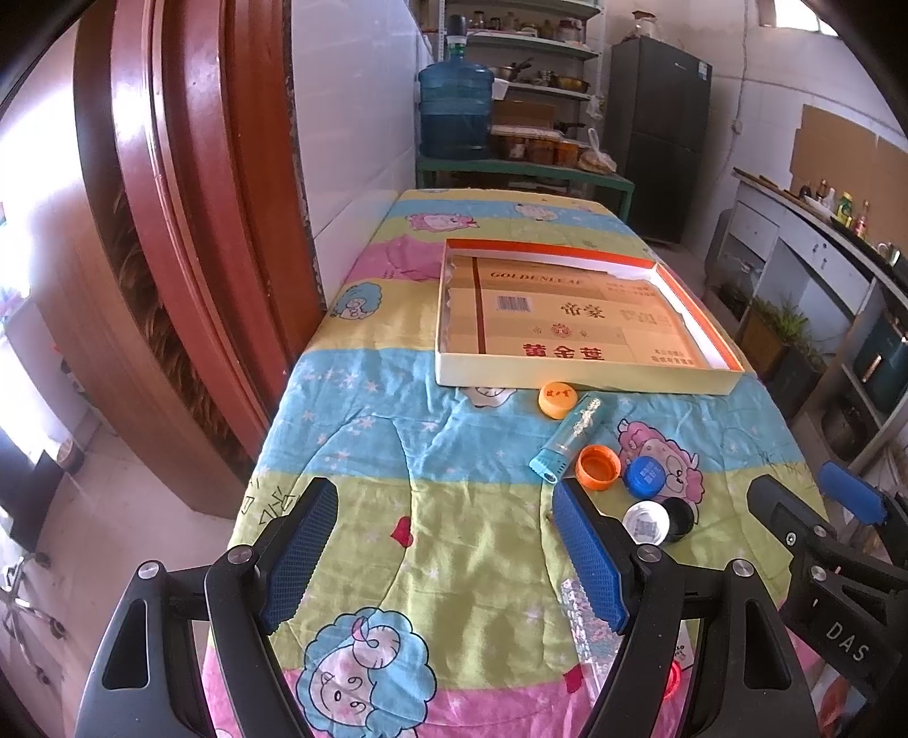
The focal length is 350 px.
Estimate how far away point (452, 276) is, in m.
0.39
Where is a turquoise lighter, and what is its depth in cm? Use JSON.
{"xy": [565, 439], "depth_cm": 22.7}
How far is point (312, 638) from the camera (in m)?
0.14
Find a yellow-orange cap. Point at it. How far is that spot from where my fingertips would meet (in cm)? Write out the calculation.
Where the fingertips would meet: pixel (446, 480), depth ≈ 13.1 cm
Yellow-orange cap: pixel (558, 399), depth ≈ 25.2 cm
Ahead = object depth − fingertip depth = 25.2 − 13.1 = 12.1 cm
Right of the fingertips ≈ 8.3 cm
Down from the fingertips ≈ -2.7 cm
Straight-line distance = √(ahead² + right² + down²) = √(12.1² + 8.3² + (-2.7)²) = 14.9 cm
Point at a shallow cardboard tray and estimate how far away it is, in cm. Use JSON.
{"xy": [591, 379], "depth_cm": 26.5}
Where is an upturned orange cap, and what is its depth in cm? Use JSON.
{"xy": [597, 466], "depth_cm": 22.0}
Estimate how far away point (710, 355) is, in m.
0.30
